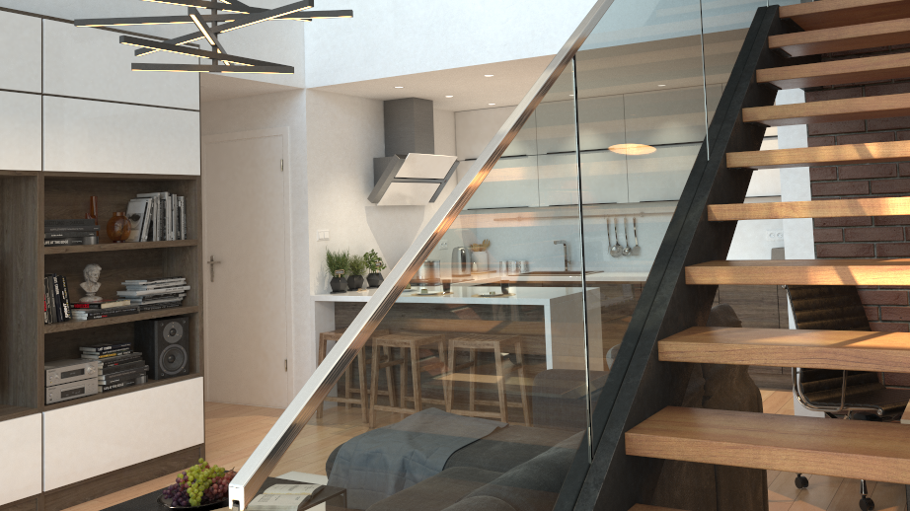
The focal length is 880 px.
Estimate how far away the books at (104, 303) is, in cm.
480.6
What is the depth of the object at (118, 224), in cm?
491.1
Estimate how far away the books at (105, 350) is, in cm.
485.0
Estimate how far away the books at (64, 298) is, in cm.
458.7
